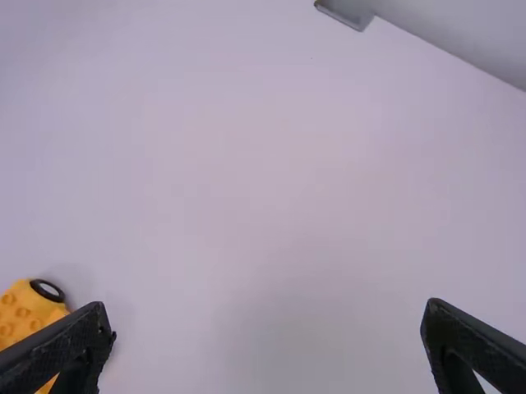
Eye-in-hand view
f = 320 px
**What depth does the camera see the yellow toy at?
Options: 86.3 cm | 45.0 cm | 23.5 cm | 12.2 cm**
23.5 cm

